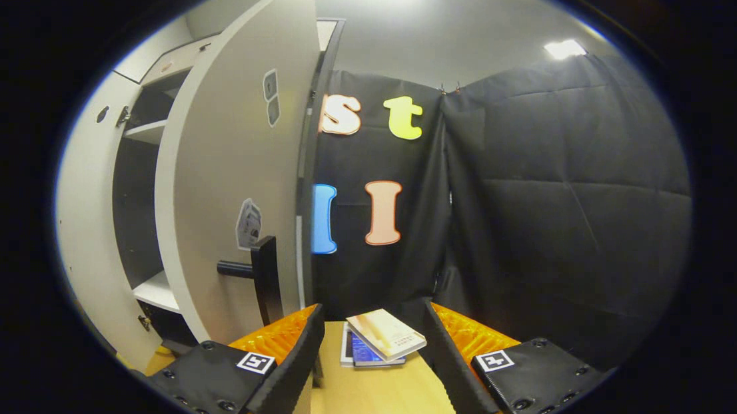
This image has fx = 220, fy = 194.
Please report the distance between the lens and the spot at (531, 299). I need it in millimeters. Format: JSON
Answer:
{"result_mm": 470}
From where the camera stands, is the spot at (482, 118) or the spot at (503, 304) closer? Format: JSON
Answer:
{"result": "spot at (503, 304)"}
Could you estimate how far the spot at (339, 173) is from the camera, in millimeters? Format: JSON
Answer:
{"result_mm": 802}
I need to know which of the spot at (526, 233) and the spot at (480, 243) is farther from the camera. Format: JSON
Answer:
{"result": "spot at (480, 243)"}
From the camera, how far is the spot at (512, 84), in millimeters? Format: JSON
Answer:
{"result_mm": 554}
